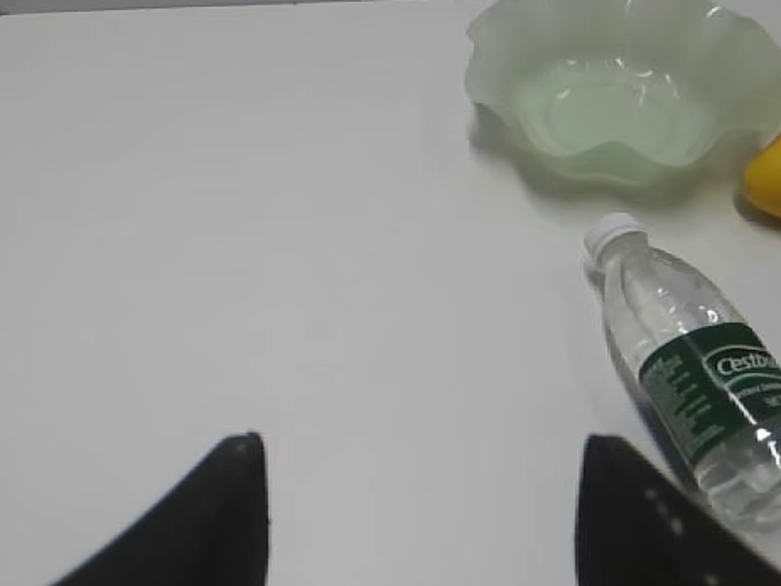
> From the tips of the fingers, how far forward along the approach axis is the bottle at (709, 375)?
23 cm along the approach axis.
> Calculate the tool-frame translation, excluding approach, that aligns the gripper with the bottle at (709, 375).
To center the bottle at (709, 375) on the tool axis, the gripper moves 13 cm to the right and 10 cm down.
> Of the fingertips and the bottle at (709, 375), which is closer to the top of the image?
The bottle at (709, 375) is nearer the top of the image than the fingertips.
